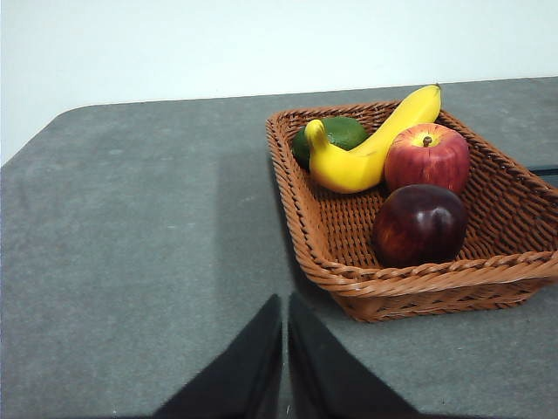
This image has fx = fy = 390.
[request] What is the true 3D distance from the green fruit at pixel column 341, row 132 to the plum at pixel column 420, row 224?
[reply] around 6.4 in
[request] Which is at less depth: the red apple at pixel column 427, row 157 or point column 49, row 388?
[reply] point column 49, row 388
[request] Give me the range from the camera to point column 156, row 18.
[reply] around 24.1 in
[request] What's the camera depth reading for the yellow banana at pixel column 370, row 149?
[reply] around 14.6 in
